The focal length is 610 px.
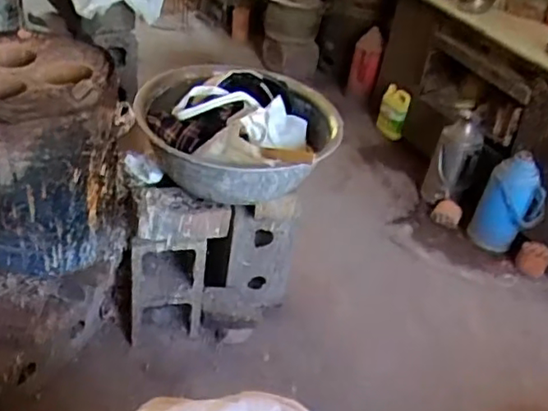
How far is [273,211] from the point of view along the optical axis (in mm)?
1698

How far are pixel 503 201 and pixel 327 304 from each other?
2.789 ft

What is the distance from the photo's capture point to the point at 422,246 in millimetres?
2572

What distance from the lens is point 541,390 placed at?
2.051 metres

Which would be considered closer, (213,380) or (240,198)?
(240,198)

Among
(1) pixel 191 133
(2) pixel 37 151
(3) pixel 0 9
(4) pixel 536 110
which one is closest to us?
(2) pixel 37 151

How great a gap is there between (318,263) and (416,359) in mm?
476

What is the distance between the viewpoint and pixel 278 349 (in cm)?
191.4

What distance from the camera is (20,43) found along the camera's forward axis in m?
1.398

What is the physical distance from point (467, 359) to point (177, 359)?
0.988m

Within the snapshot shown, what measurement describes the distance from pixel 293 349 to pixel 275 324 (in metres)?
0.098

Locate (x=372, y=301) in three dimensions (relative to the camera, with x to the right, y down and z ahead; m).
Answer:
(0.354, 0.348, 2.266)

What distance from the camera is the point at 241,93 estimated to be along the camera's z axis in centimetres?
165.1

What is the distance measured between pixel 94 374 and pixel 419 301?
1.215 m

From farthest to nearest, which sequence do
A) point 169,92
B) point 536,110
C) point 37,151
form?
point 536,110, point 169,92, point 37,151

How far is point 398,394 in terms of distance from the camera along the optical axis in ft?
6.406

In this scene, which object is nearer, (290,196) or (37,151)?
(37,151)

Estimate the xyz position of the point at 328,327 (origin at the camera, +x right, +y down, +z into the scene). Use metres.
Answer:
(0.179, 0.409, 2.075)

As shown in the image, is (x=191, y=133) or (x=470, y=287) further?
(x=470, y=287)

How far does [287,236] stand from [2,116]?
3.212ft

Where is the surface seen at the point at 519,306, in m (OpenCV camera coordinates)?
(0.909, 0.376, 2.372)

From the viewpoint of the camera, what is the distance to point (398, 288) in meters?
2.343

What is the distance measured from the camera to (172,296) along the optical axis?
5.662ft
